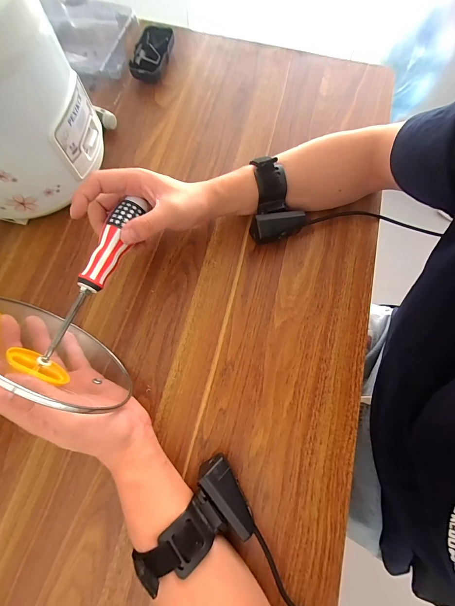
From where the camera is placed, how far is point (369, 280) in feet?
1.21

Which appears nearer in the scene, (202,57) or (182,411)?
(182,411)

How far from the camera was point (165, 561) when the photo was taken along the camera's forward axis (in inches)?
8.85

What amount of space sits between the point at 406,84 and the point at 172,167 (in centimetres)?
120.0

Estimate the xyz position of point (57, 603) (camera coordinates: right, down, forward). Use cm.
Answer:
(-16.2, 28.6, 26.6)

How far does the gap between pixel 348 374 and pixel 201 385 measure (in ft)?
0.58

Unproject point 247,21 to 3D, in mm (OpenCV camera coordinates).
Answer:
(50, -696, 691)

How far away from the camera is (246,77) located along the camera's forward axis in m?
0.50

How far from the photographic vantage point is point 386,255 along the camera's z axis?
1.606 feet

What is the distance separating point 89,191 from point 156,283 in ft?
0.43

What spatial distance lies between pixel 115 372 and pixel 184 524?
0.533ft

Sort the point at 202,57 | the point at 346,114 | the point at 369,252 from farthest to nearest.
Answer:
the point at 202,57 > the point at 346,114 > the point at 369,252

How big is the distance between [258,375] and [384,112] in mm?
465

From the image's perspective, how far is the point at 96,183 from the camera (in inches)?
11.05

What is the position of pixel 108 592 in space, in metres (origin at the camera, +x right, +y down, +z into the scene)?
(-0.114, 0.279, 0.269)

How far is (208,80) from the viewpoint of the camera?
1.627ft

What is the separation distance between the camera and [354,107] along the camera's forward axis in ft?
1.52

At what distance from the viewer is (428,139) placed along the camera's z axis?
0.27m

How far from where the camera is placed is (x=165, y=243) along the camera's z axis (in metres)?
0.38

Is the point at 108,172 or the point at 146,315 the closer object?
the point at 108,172

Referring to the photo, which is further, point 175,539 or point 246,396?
point 246,396

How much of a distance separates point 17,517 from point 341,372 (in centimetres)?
37.8

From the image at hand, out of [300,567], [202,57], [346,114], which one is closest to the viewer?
[300,567]
